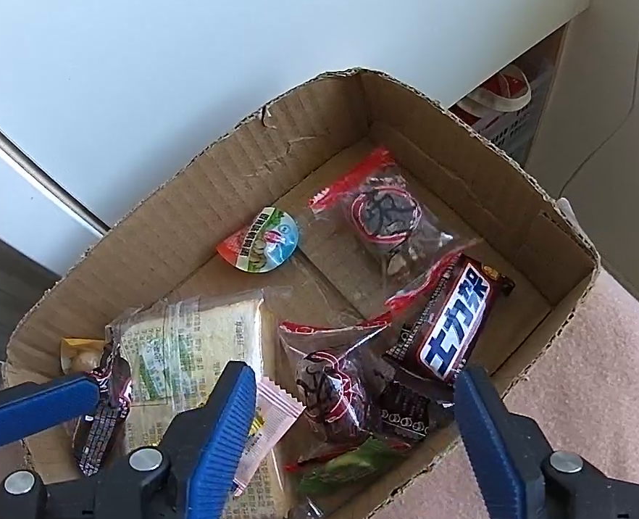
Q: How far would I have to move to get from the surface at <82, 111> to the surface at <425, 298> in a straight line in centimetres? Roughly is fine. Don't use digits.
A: Twenty centimetres
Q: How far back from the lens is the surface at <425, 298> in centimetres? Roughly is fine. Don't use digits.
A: Twenty-one centimetres
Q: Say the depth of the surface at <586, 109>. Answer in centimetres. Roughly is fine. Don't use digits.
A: Fifty-six centimetres
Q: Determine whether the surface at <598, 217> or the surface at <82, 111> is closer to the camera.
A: The surface at <82, 111>
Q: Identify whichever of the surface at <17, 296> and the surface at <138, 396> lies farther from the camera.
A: The surface at <17, 296>
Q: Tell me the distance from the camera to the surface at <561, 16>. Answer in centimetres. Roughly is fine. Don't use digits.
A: Forty-four centimetres
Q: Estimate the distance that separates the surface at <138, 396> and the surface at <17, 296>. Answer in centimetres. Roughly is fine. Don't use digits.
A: Thirty-one centimetres
